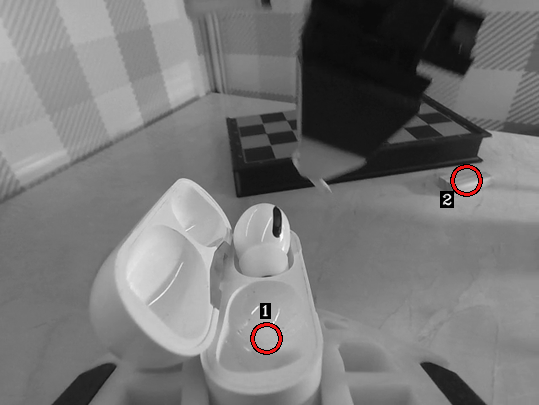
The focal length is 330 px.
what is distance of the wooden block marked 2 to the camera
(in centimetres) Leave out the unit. 41
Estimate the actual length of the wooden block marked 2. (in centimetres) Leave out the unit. 6
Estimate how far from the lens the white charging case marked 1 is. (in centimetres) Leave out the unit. 6
